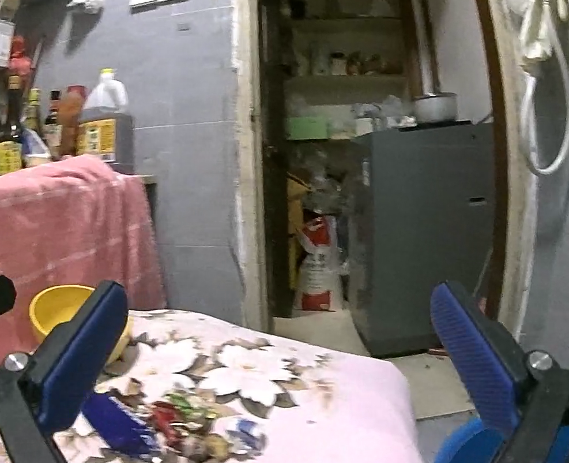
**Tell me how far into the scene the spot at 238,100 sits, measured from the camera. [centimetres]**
It's about 78.6 cm away.

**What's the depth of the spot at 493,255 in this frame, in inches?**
The depth is 36.0 in.

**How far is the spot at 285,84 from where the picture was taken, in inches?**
About 77.0 in.

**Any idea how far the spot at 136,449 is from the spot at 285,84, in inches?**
roughly 78.9 in

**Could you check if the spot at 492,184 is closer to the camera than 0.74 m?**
no

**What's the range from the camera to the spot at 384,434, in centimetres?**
It's 31.2 cm away.

